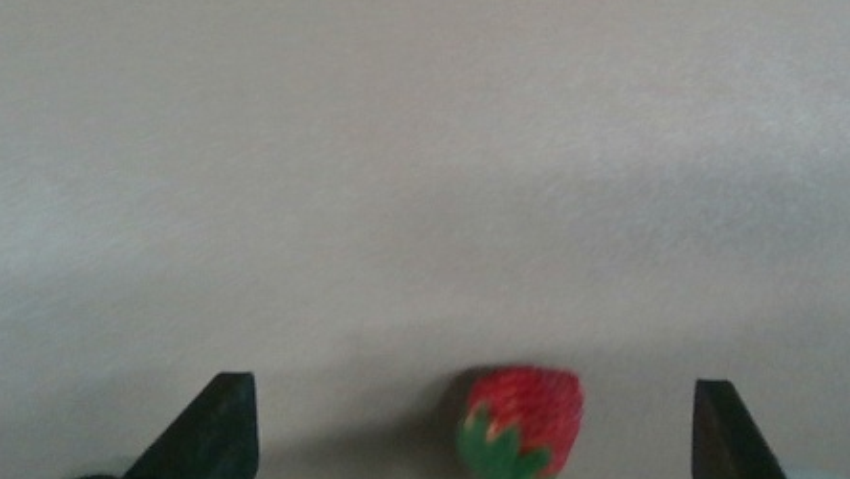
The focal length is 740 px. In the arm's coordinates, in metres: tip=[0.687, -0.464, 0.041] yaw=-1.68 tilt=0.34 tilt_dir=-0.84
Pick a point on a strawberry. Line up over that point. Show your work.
Strawberry: at (521, 430)
Where the gripper would land: (457, 396)
Error right in the picture ≈ 0.014 m
Error up in the picture ≈ -0.007 m
Picture right, in the arm's axes = (cos(yaw), sin(yaw)) = (cos(-1.68), sin(-1.68)) = (-0.109, -0.994)
Picture up, in the arm's axes = (-sin(yaw), cos(yaw)) = (0.994, -0.109)
Move = error right × picture right + error up × picture up = 0.014 × (-0.109, -0.994) + (-0.007) × (0.994, -0.109) = (-0.008, -0.013) m
Target = tip + move = (0.687, -0.464) + (-0.008, -0.013) = (0.679, -0.477) m
Length of the move = √((-0.008)² + (-0.013)²) = 0.015 m
Lined up already (within 0.02 m)? 0.015 < 0.02, so yes
